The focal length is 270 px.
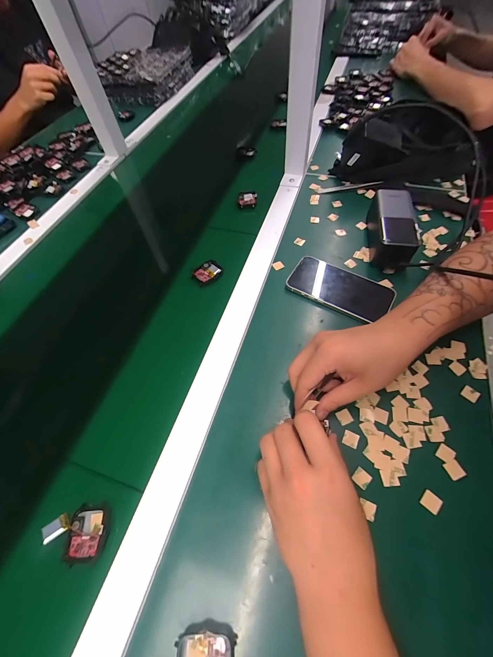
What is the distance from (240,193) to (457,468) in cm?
53.9

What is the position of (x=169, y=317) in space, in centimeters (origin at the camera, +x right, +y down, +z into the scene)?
(-14.9, -2.1, 52.9)

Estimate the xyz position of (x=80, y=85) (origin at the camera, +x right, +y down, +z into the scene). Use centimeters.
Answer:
(-34.9, -51.3, 57.5)

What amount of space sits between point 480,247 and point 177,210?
72.1 centimetres

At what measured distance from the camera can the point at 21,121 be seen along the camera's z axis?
35.33 inches

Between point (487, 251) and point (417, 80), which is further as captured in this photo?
point (417, 80)

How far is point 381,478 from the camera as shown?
0.28 meters

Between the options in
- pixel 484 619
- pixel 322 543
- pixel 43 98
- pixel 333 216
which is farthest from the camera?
pixel 43 98

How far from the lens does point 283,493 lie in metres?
0.22

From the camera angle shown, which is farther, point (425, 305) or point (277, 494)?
point (425, 305)

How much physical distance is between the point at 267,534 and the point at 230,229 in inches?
17.75

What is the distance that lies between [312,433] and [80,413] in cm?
98.7

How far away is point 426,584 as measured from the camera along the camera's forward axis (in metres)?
0.23

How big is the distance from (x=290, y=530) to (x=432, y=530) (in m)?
0.15

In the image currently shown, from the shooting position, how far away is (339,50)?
1.02 m

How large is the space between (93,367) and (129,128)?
2.603ft

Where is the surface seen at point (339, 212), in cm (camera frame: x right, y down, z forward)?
(17.2, -21.3, 50.2)

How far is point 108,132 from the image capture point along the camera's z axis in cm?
63.8

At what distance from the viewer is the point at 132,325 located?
1.05 m

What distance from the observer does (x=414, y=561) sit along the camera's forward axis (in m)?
0.24

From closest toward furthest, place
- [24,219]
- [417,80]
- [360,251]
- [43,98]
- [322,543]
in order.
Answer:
1. [322,543]
2. [360,251]
3. [24,219]
4. [417,80]
5. [43,98]

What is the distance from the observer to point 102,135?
65.3cm

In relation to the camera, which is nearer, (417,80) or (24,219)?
(24,219)
